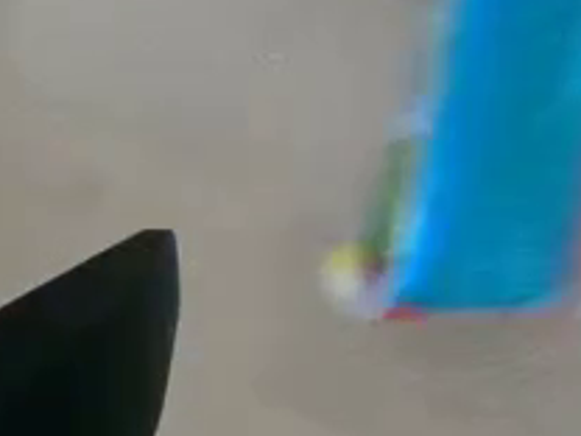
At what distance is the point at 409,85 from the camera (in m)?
0.171

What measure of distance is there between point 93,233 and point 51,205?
1.4 centimetres

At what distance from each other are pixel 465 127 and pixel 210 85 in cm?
7.8

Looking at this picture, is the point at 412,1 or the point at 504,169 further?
the point at 412,1

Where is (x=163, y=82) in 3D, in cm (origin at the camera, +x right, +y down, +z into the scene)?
(-2.8, -3.1, 20.3)

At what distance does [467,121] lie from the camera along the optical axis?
0.441 feet

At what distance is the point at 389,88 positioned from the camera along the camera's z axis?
17.6 centimetres

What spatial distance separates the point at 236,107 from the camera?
0.196 metres

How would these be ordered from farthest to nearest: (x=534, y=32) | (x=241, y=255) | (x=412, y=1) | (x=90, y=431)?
(x=241, y=255), (x=412, y=1), (x=534, y=32), (x=90, y=431)

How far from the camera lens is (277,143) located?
19.3 centimetres

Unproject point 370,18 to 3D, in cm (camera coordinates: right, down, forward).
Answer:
(1.6, -3.9, 17.4)

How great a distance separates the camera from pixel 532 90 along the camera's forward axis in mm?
134

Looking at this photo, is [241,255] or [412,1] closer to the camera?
[412,1]

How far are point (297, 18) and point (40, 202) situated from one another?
89 mm

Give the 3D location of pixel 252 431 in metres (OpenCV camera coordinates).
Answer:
(-0.008, 0.050, 0.221)

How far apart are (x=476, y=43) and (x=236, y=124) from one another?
0.258 feet

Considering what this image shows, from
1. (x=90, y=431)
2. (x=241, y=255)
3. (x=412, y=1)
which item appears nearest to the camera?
(x=90, y=431)

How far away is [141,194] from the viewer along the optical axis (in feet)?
0.707

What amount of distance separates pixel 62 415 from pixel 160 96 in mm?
134

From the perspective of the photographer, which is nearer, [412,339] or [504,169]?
[504,169]

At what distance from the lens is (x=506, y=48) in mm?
130

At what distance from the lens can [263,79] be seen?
190 millimetres
